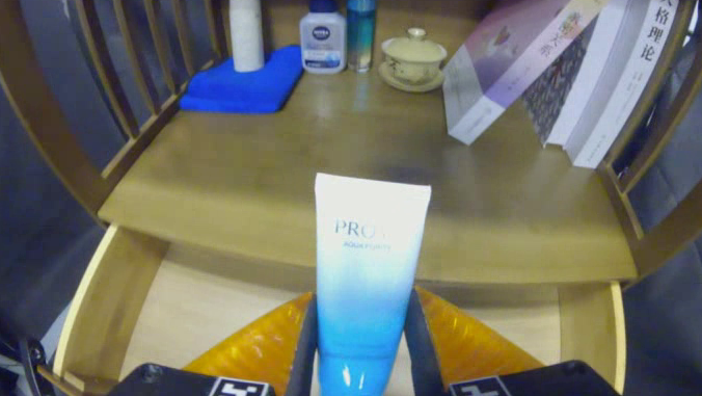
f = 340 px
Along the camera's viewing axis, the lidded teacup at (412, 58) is 35.9 cm out.
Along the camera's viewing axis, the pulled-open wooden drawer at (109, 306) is 26.2 cm out.
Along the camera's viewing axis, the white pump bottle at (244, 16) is 35.6 cm out.
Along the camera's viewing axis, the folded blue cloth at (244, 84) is 37.2 cm out.
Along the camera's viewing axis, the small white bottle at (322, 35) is 37.8 cm out.
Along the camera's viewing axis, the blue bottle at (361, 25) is 37.6 cm out.
